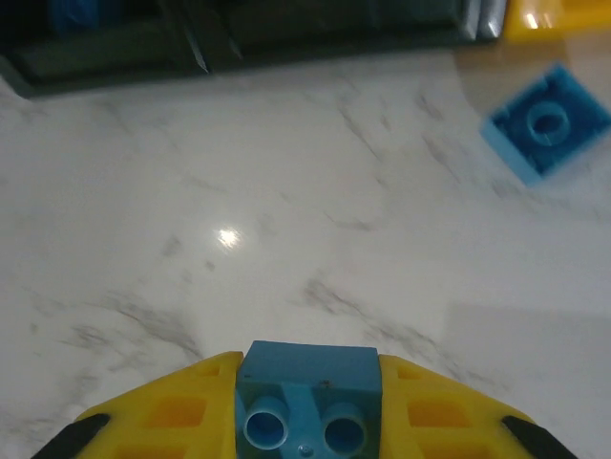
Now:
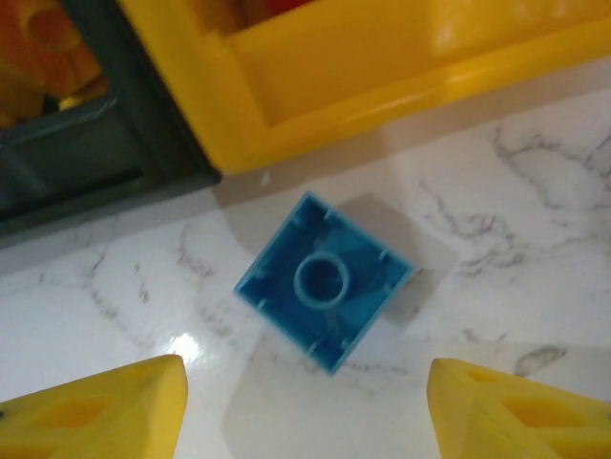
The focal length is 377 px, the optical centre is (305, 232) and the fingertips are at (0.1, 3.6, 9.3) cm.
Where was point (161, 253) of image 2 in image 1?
[405, 96]
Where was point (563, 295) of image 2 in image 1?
out of view
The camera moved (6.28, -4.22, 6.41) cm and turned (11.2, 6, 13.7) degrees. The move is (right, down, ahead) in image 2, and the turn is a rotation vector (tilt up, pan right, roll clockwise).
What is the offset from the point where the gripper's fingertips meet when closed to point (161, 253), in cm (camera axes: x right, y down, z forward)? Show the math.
In image 1: (405, 96)
Lens distortion: small
With the camera's turn undone = (405, 96) rotated by (-11.2, -6, -13.7) degrees = (336, 162)
Disparity in x = 336 − 161 = 175 px
Pixels from centre = 336 − 305 = 31 px
Depth = (focal length × move right − pixels from centre × move ahead) / disparity = (377 × 6.28 − 31 × 6.41) / 175 = (2367.56 − 198.71) / 175 = 2168.85 / 175 = 12.4 cm
Right of the camera = (x − centre x) × depth / focal length = (161 − 305) × 12.4 / 377 = -4.7 cm
Down from the camera = (y − centre y) × depth / focal length = (253 − 232) × 12.4 / 377 = 0.7 cm
From the fingertips = (right, down, depth) − fingertips = (-4.7, 0.7, 12.4) − (0.1, 3.6, 9.3) = (-4.8, -2.9, 3.1) cm
Would closing now pinch that exact spot? no
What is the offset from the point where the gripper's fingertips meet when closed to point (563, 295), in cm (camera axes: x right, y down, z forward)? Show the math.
In image 1: out of view, so can't triangulate
Depth ≈ 9.7 cm
Right of the camera = (x − centre x) × depth / focal length = (563 − 305) × 9.7 / 377 = 6.6 cm
Down from the camera = (y − centre y) × depth / focal length = (295 − 232) × 9.7 / 377 = 1.6 cm
From the fingertips = (right, down, depth) − fingertips = (6.6, 1.6, 9.7) − (0.1, 3.6, 9.3) = (6.5, -2.0, 0.4) cm
Would closing now pinch that exact spot? no
